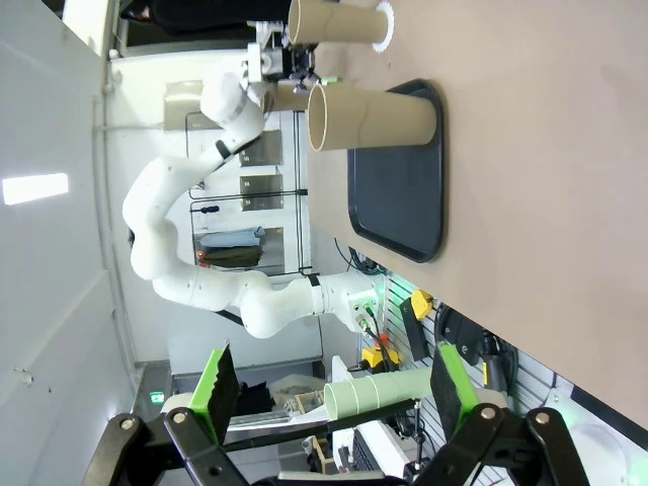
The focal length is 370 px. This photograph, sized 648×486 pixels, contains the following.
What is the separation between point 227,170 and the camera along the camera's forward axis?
13.254 feet

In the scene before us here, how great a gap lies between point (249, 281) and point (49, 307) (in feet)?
8.884

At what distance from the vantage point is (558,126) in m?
0.272

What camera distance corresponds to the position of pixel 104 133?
3.771m

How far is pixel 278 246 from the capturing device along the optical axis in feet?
14.367

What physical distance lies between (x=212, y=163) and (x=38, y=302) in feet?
8.736

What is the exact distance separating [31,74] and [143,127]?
5.927 ft

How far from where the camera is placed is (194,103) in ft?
12.933

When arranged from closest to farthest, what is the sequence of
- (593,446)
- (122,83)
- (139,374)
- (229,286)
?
1. (593,446)
2. (229,286)
3. (122,83)
4. (139,374)

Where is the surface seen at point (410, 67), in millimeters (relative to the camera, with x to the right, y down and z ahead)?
(128, -277, 497)

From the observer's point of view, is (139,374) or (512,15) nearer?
(512,15)

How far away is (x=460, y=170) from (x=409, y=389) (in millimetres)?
506

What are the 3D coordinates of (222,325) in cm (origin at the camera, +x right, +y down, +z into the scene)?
(-128.7, 92.3, 440.4)

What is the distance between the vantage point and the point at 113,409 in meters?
3.499

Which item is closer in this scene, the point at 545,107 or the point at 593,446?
the point at 545,107

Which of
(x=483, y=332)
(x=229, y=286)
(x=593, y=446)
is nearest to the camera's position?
(x=593, y=446)

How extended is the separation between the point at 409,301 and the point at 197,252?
3692 millimetres

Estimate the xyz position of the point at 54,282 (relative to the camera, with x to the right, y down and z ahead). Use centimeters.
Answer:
(-242.1, 28.2, 264.8)

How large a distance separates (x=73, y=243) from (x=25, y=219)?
890mm

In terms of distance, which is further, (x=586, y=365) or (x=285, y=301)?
(x=285, y=301)

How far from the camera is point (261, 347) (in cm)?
456.5

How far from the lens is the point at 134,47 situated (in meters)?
3.726

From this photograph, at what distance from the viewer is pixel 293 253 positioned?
14.561ft
